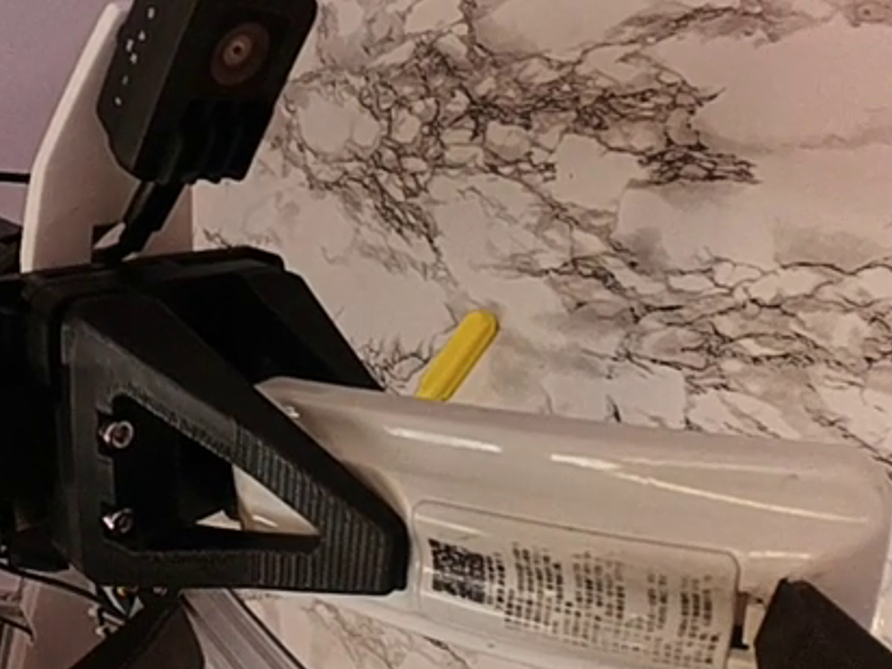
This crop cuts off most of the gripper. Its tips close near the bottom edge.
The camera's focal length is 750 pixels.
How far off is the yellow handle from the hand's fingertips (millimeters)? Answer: 326 millimetres.
